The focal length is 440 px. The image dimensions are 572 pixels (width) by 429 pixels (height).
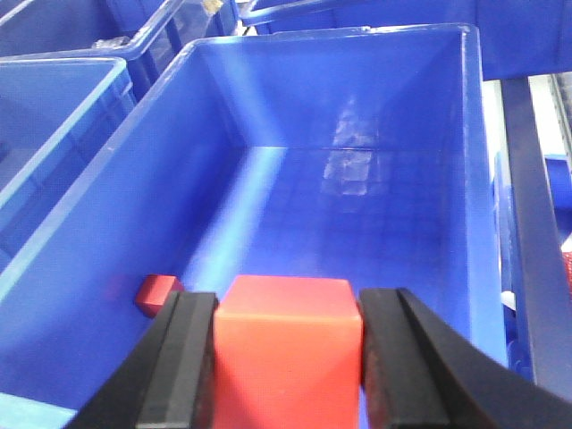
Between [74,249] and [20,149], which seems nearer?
[74,249]

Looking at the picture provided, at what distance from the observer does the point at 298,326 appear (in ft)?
0.325

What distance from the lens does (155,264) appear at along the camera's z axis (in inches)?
19.47

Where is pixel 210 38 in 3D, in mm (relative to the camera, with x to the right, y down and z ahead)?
(-96, -205, 563)

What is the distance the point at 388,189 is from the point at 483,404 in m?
0.507

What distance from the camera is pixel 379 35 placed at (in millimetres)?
497

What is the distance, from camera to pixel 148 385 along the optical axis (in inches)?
3.02

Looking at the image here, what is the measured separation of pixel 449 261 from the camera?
409 mm

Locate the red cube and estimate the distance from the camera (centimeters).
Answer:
(288,343), 10.0 centimeters

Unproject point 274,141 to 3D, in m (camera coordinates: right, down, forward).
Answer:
(-0.016, -0.086, 0.644)

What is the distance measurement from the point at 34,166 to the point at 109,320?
0.167 metres

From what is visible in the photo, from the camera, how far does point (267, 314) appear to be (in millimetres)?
100

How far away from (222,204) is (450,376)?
20.56 inches

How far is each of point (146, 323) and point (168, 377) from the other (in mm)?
433

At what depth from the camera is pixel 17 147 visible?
726 mm

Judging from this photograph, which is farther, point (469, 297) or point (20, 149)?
point (20, 149)

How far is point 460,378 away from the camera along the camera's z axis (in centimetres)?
7.2
